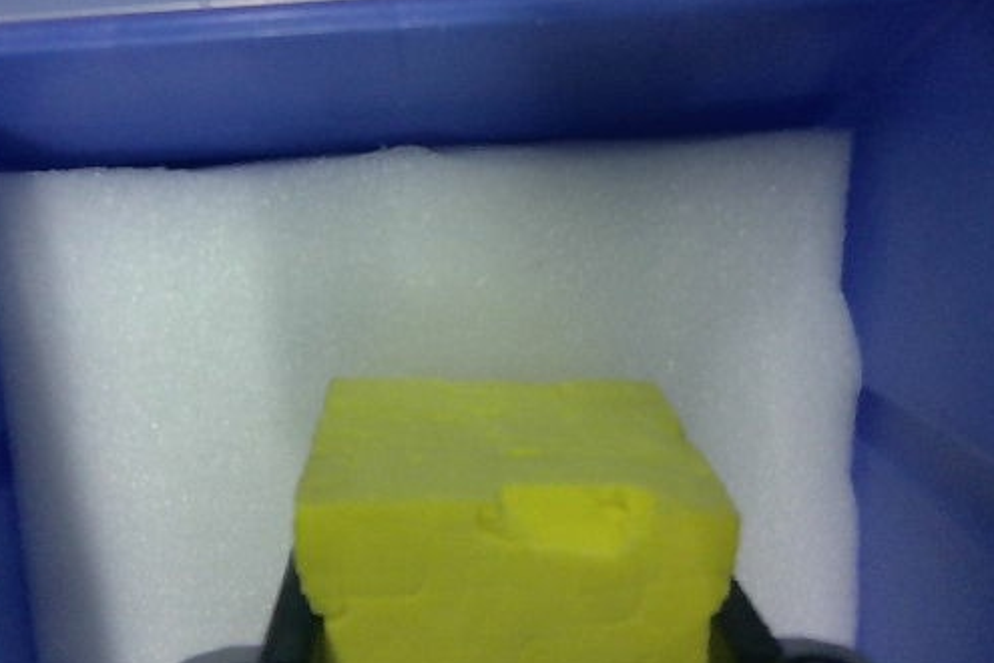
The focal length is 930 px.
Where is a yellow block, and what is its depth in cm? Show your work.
Location: (517, 547)
Edge pixels: (296, 559), (731, 559)
Span in pixels = 731 - 296 = 435 px
Physical span ≈ 5.9 cm
Depth = focal length × physical span / span in pixels = 930 × 5.9 / 435 = 12.6 cm
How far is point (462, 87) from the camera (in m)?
0.162
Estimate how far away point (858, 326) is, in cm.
18.0
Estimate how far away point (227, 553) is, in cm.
19.3
